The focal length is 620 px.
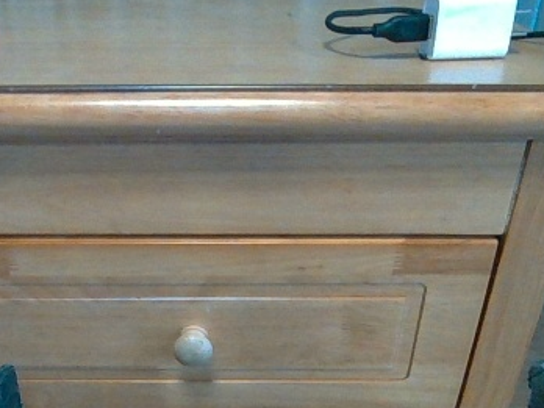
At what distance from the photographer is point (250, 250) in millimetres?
374

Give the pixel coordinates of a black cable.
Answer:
[404,27]

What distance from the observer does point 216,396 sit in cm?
42.9

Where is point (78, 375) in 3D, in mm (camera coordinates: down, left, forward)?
(119, 133, 413)

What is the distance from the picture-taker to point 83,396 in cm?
42.1

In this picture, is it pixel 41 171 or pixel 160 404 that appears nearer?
pixel 41 171

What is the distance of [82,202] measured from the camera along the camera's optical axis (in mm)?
352

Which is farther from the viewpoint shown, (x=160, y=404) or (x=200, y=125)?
(x=160, y=404)

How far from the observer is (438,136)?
1.120 feet

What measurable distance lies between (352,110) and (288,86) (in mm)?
35

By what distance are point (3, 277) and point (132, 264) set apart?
81 millimetres

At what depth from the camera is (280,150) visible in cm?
34.5

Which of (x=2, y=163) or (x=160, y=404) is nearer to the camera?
(x=2, y=163)

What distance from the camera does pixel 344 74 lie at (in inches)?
13.79

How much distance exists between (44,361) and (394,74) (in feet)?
0.944

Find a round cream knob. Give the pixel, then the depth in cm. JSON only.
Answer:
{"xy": [194, 346], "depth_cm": 39.0}

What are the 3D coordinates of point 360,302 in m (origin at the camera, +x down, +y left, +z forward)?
(0.063, -0.055, 0.400)

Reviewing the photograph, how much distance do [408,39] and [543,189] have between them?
115 millimetres

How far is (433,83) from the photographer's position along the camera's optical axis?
1.115 feet
